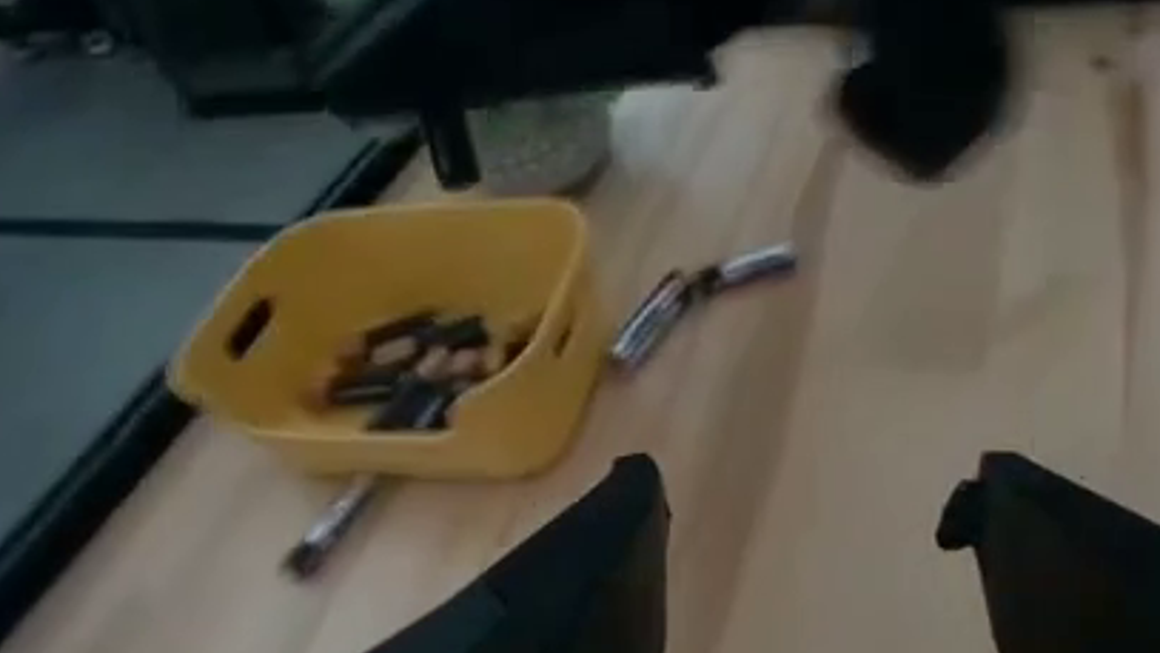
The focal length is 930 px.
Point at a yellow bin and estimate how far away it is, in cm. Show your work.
Location: (460, 258)
Opposite edges: (192, 339), (605, 339)
Apparent size = 605 - 192 = 413 px
Physical size ~ 16.1 cm
Depth = focal length * physical size / apparent size = 930 * 16.1 / 413 = 36.3 cm
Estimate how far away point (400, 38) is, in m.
0.169
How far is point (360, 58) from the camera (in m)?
0.169
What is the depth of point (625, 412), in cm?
35.6
